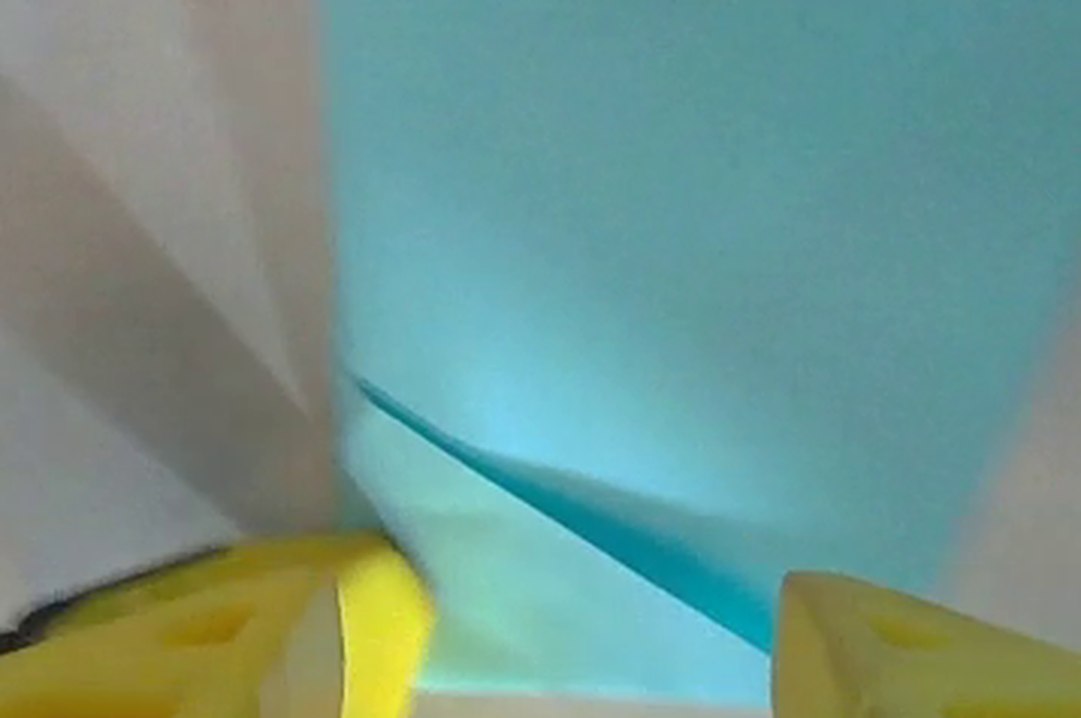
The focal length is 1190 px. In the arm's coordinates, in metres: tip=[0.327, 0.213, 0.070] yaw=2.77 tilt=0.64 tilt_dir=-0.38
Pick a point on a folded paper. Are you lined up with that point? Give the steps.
Folded paper: pixel (735, 176)
Going straight down, the gripper lands at: (865, 317)
Offset right in the picture ~ -0.017 m
Offset up in the picture ~ 0.014 m
Picture right, in the arm's axes = (cos(yaw), sin(yaw)) = (cos(2.77), sin(2.77)) = (-0.932, 0.363)
Picture up, in the arm's axes = (-sin(yaw), cos(yaw)) = (-0.363, -0.932)
Move = offset right * picture right + offset up * picture up = -0.017 * (-0.932, 0.363) + 0.014 * (-0.363, -0.932) = (0.011, -0.019) m
New position = tip + move = (0.327, 0.213) + (0.011, -0.019) = (0.338, 0.194) m
Length of the move = sqrt(0.011**2 + (-0.019)**2) = 0.022 m
Lined up (within 0.02 m)? 0.022 >= 0.02, so no
